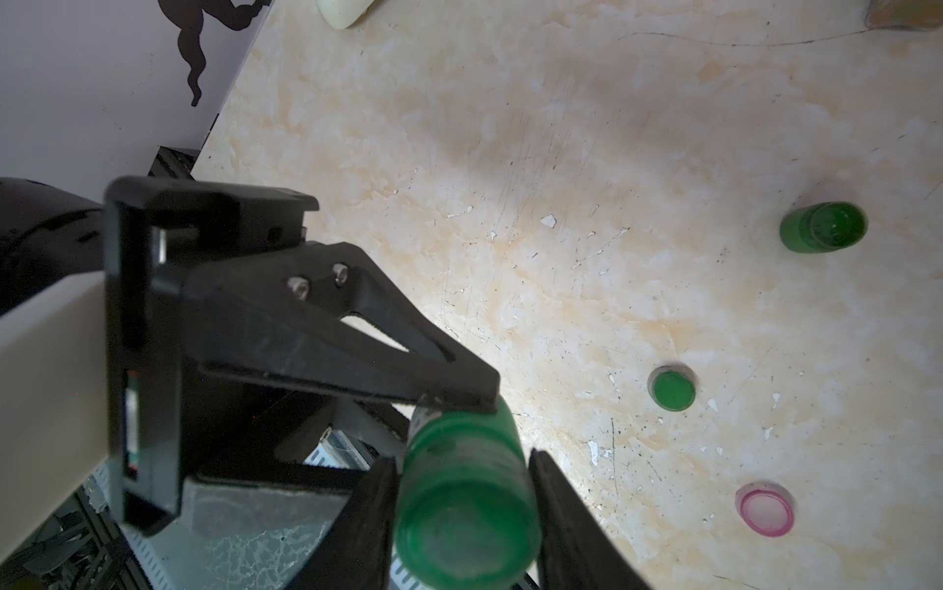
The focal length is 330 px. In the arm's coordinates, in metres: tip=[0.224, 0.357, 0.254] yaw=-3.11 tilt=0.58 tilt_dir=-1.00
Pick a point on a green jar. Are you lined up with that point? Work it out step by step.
Green jar: at (466, 533)
Where the gripper would land: (461, 472)
Offset right in the image ~ 0.009 m
Offset up in the image ~ 0.001 m
Image right, in the arm's axes = (cos(yaw), sin(yaw)) = (cos(-3.11), sin(-3.11)) = (-1.000, -0.032)
Image up, in the arm's axes = (-sin(yaw), cos(yaw)) = (0.032, -1.000)
Move = offset right * image right + offset up * image up = 0.009 * (-1.000, -0.032) + 0.001 * (0.032, -1.000) = (-0.009, -0.001) m
Target = tip + move = (0.224, 0.357) + (-0.009, -0.001) = (0.215, 0.356) m
Distance to move = sqrt((-0.009)**2 + (-0.001)**2) = 0.009 m
Lined up (within 0.02 m)? 0.009 < 0.02, so yes
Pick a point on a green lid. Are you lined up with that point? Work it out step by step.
Green lid: at (673, 388)
Where the gripper would land: (461, 472)
Offset right in the image ~ 0.109 m
Offset up in the image ~ -0.022 m, after correcting for the viewing angle (in raw pixels, the point is above the landing spot)
Image right, in the arm's axes = (cos(yaw), sin(yaw)) = (cos(-3.11), sin(-3.11)) = (-1.000, -0.032)
Image up, in the arm's axes = (-sin(yaw), cos(yaw)) = (0.032, -1.000)
Move = offset right * image right + offset up * image up = 0.109 * (-1.000, -0.032) + (-0.022) * (0.032, -1.000) = (-0.110, 0.019) m
Target = tip + move = (0.224, 0.357) + (-0.110, 0.019) = (0.114, 0.376) m
Distance to move = sqrt((-0.110)**2 + 0.019**2) = 0.112 m
Lined up (within 0.02 m)? 0.112 >= 0.02, so no
